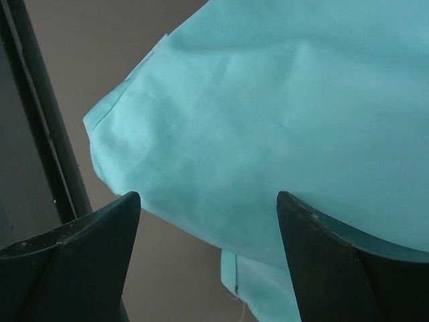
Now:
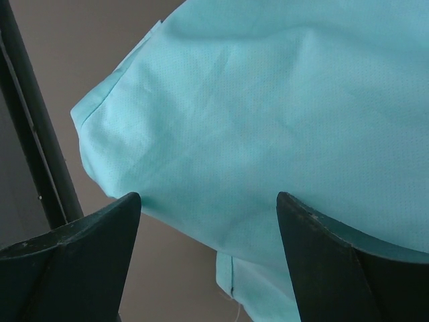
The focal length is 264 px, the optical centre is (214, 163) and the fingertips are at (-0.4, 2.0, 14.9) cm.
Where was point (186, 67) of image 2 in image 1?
[190, 75]
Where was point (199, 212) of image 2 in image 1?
[199, 211]
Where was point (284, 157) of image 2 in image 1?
[282, 157]
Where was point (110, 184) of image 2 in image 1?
[116, 184]
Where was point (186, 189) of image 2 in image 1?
[186, 188]
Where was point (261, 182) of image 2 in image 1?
[261, 181]
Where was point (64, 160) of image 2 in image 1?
[77, 166]
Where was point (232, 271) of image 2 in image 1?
[236, 269]
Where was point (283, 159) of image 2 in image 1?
[281, 160]
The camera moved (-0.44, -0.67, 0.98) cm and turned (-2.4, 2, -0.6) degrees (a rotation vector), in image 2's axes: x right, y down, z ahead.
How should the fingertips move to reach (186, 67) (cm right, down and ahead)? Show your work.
Same point in image 1: (190, 75)
Lens distortion: small
Corrected for the turn = (190, 75) rotated by (2.4, -2, 0.6) degrees = (181, 62)
Parallax in x = 181 - 186 = -5 px, too small to triangulate
Estimated depth ≈ 16.5 cm
Right of the camera = (x - centre x) * depth / focal length = (186 - 214) * 16.5 / 264 = -1.8 cm
Down from the camera = (y - centre y) * depth / focal length = (67 - 163) * 16.5 / 264 = -6.0 cm
From the fingertips = (right, down, depth) - fingertips = (-1.8, -6.0, 16.5) - (-0.4, 2.0, 14.9) = (-1.4, -8.0, 1.6) cm
Between the fingers? no
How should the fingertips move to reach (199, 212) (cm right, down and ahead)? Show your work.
Same point in image 1: (199, 211)
Lens distortion: small, but there's too little parallax to triangulate reliably
Estimated depth ≈ 16.3 cm
Right of the camera = (x - centre x) * depth / focal length = (199 - 214) * 16.3 / 264 = -0.9 cm
Down from the camera = (y - centre y) * depth / focal length = (212 - 163) * 16.3 / 264 = 3.0 cm
From the fingertips = (right, down, depth) - fingertips = (-0.9, 3.0, 16.3) - (-0.4, 2.0, 14.9) = (-0.5, 1.0, 1.4) cm
Between the fingers? maybe
